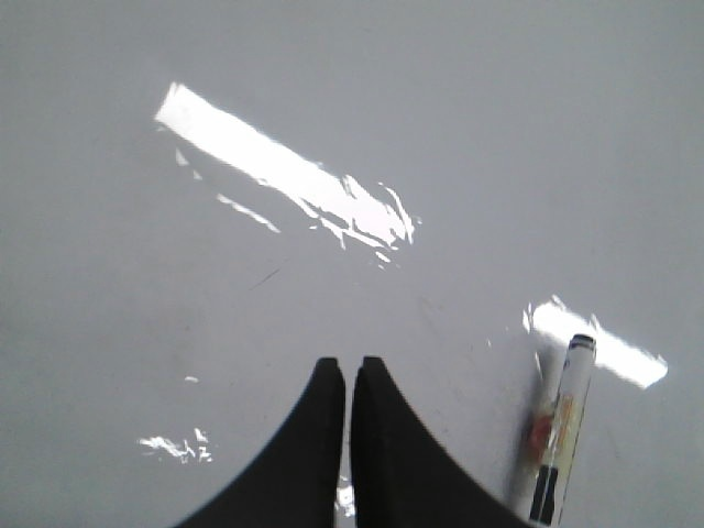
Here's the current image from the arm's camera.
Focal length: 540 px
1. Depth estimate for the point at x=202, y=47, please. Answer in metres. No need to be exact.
0.27 m
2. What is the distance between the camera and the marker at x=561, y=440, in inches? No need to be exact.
12 in
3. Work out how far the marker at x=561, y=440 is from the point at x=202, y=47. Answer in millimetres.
287 mm
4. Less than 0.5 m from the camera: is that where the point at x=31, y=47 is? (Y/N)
Y
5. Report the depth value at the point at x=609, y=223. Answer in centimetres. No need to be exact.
42 cm
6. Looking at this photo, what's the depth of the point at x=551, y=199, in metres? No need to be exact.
0.39 m
